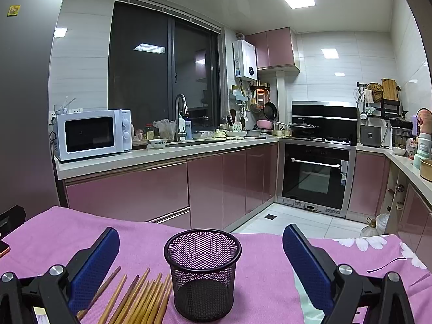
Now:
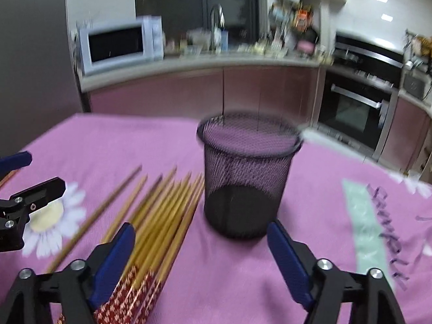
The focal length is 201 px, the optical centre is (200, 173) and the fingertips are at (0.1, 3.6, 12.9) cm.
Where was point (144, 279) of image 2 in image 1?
out of view
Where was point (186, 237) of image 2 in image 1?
[163, 322]
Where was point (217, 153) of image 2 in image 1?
[178, 269]
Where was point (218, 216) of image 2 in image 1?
[185, 307]
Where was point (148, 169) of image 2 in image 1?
[126, 269]
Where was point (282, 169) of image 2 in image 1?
[229, 272]
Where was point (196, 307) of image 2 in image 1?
out of view
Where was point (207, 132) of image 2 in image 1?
[171, 250]
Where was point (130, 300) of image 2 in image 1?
out of view
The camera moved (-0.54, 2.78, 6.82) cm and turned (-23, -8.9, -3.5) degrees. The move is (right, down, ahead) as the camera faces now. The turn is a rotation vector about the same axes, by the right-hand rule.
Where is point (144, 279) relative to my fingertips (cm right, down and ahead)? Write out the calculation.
Same point in image 1: out of view, so can't triangulate
Estimated depth: about 14.2 cm
Right of the camera: about -4.6 cm
Down from the camera: about 8.5 cm
From the fingertips = (right, down, depth) - fingertips = (-4.6, 8.5, 14.2) - (0.1, 3.6, 12.9) = (-4.7, 4.9, 1.3) cm
Would closing now pinch that exact spot? no
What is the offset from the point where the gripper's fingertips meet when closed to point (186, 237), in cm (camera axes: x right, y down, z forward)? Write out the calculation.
Same point in image 1: (163, 322)
Lens distortion: too large to triangulate
Estimated depth: about 18.4 cm
Right of the camera: about -1.4 cm
Down from the camera: about 6.0 cm
From the fingertips = (right, down, depth) - fingertips = (-1.4, 6.0, 18.4) - (0.1, 3.6, 12.9) = (-1.5, 2.4, 5.5) cm
Would closing now pinch that exact spot? no
